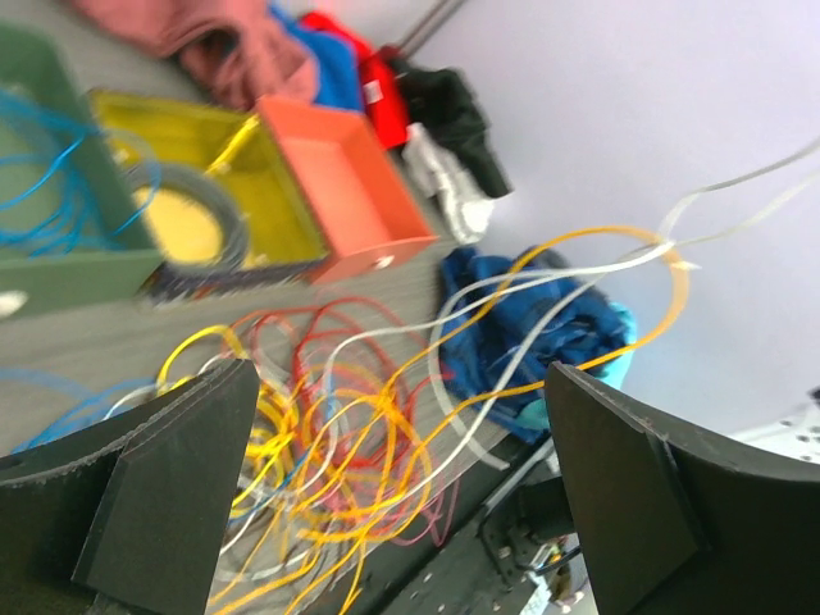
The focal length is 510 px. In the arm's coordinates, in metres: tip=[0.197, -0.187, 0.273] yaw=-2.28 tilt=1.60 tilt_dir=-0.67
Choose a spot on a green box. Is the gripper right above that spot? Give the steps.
Green box: at (83, 276)
Going straight down, the gripper lands at: (96, 562)
Offset right in the image ≈ -0.082 m
Offset up in the image ≈ 0.138 m
Image right, in the arm's axes = (cos(yaw), sin(yaw)) = (cos(-2.28), sin(-2.28)) = (-0.651, -0.759)
Image up, in the arm's axes = (-sin(yaw), cos(yaw)) = (0.759, -0.651)
Move = offset right * image right + offset up * image up = -0.082 * (-0.651, -0.759) + 0.138 * (0.759, -0.651) = (0.158, -0.028) m
Target = tip + move = (0.197, -0.187) + (0.158, -0.028) = (0.355, -0.215) m
Distance to move = sqrt(0.158^2 + (-0.028)^2) = 0.160 m
Lined up (within 0.02 m)? 0.160 >= 0.02, so no
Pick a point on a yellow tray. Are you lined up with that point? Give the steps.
Yellow tray: at (186, 133)
Going straight down, the gripper lands at: (96, 562)
Offset right in the image ≈ -0.072 m (measured in the arm's xy plane; from this camera angle, the point appears right of the landing spot)
Offset up in the image ≈ 0.353 m
Image right, in the arm's axes = (cos(yaw), sin(yaw)) = (cos(-2.28), sin(-2.28)) = (-0.651, -0.759)
Image up, in the arm's axes = (-sin(yaw), cos(yaw)) = (0.759, -0.651)
Move = offset right * image right + offset up * image up = -0.072 * (-0.651, -0.759) + 0.353 * (0.759, -0.651) = (0.315, -0.175) m
Target = tip + move = (0.197, -0.187) + (0.315, -0.175) = (0.512, -0.362) m
Distance to move = sqrt(0.315^2 + (-0.175)^2) = 0.360 m
Lined up (within 0.02 m)? 0.360 >= 0.02, so no
